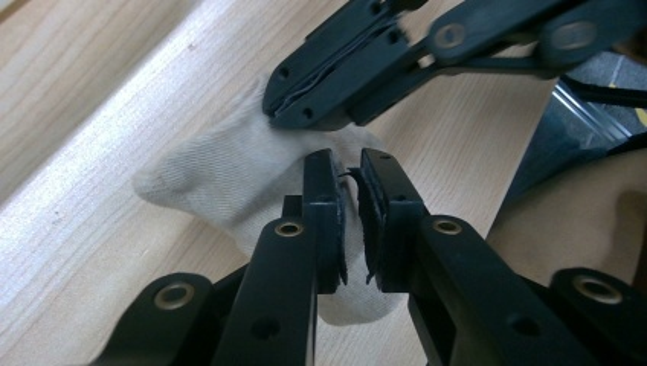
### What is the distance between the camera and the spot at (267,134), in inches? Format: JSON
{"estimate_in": 3.8}

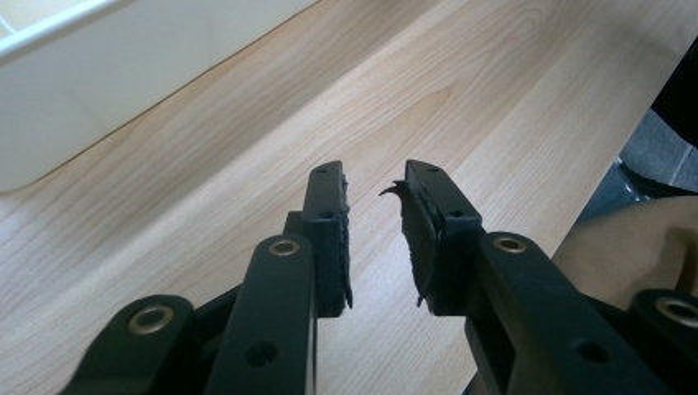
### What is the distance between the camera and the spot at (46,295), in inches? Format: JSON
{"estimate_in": 5.6}

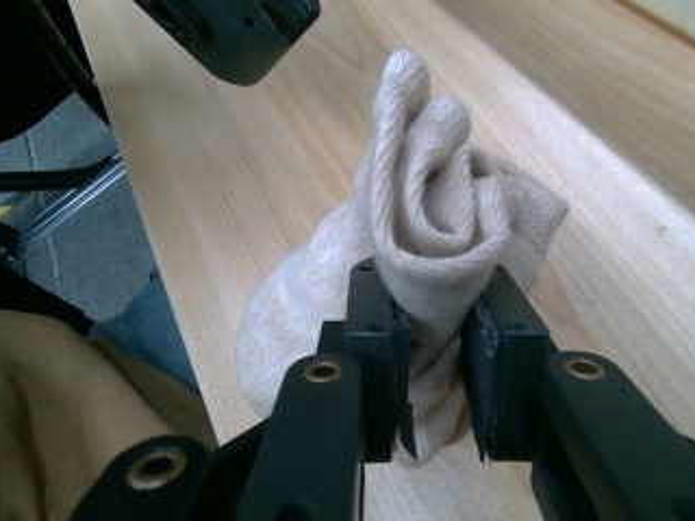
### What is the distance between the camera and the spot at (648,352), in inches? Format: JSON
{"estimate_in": 4.9}

